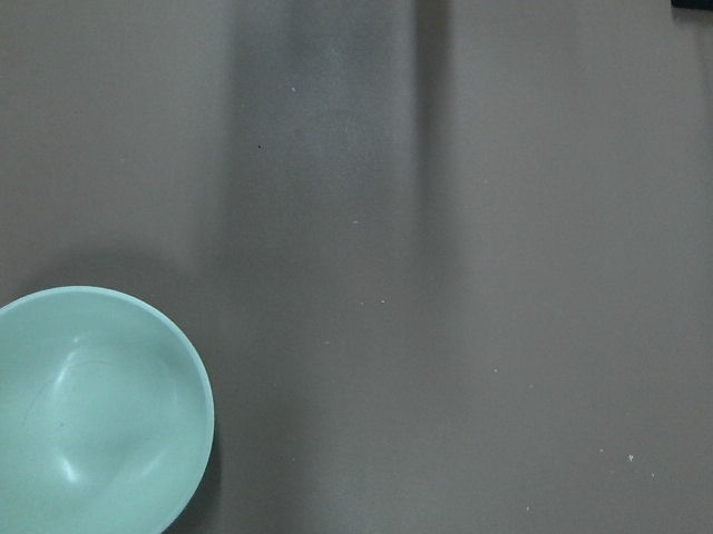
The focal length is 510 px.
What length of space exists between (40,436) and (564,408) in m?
0.310

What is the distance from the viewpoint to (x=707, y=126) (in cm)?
34.7

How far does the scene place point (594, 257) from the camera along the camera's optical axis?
1.091 ft

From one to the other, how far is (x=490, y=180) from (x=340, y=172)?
9.8 centimetres

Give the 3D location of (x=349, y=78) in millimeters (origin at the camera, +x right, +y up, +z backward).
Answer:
(-5, 122, -336)

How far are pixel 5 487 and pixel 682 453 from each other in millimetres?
395

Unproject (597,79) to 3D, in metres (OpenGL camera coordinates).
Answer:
(0.163, 0.125, -0.346)

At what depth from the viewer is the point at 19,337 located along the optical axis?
270mm

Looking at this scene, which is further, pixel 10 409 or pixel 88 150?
pixel 88 150

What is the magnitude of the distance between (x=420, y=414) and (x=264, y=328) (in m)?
0.109

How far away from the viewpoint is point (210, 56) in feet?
1.088

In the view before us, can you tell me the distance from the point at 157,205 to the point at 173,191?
0.013 metres

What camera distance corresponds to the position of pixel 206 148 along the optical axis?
0.325 meters

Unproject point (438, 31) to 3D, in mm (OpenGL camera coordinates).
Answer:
(55, 156, -343)

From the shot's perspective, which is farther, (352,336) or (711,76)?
(711,76)

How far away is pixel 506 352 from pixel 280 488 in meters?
0.161

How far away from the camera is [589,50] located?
1.142 ft

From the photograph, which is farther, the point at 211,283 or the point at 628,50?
the point at 628,50

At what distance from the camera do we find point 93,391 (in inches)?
11.75

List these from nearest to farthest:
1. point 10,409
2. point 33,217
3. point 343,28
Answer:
1. point 10,409
2. point 33,217
3. point 343,28

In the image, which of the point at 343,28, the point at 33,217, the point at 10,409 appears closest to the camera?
the point at 10,409

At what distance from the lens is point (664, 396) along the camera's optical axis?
326mm

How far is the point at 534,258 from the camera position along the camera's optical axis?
330 millimetres
